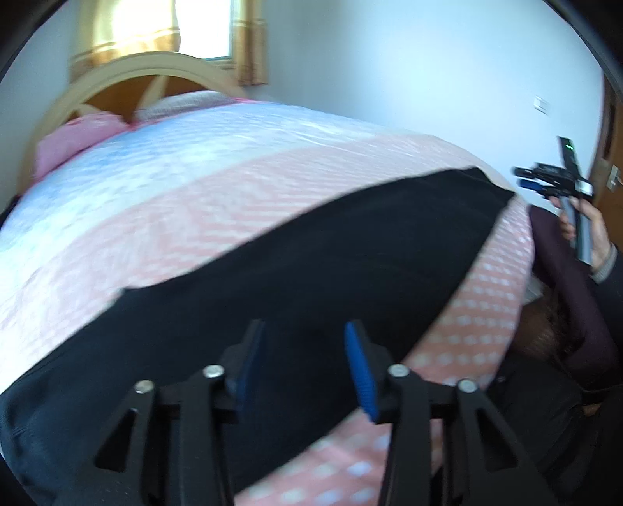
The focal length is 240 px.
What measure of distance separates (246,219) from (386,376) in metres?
0.224

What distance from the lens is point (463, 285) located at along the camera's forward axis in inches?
7.65

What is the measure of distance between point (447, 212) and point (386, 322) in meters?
0.191

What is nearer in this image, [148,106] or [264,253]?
[264,253]

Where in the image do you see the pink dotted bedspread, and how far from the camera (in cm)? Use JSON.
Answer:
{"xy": [217, 194], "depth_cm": 30.0}

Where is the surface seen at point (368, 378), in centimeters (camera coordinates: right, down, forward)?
(2.2, 3.9, 7.4)

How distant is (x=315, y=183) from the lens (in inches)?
12.44

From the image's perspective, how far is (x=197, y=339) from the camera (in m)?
0.148

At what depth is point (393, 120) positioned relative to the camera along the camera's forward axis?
1363mm

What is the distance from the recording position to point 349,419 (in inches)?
4.76

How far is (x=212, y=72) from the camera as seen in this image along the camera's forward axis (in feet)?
3.957

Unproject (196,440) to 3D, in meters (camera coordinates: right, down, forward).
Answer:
(-0.027, 0.044, 0.043)

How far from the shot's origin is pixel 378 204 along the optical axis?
255mm

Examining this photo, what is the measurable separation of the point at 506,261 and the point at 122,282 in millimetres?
449

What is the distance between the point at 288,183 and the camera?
1.042 feet

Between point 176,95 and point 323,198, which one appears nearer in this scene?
point 323,198

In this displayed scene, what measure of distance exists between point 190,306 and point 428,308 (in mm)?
185

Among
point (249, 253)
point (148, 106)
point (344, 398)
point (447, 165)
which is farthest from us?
point (148, 106)
